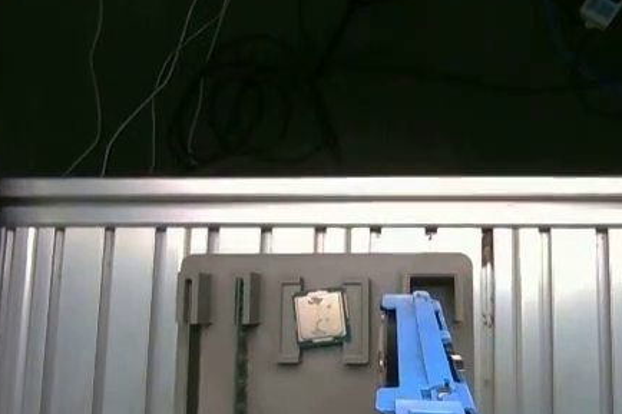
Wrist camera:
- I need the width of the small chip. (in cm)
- The small chip has a width of 3.6 cm.
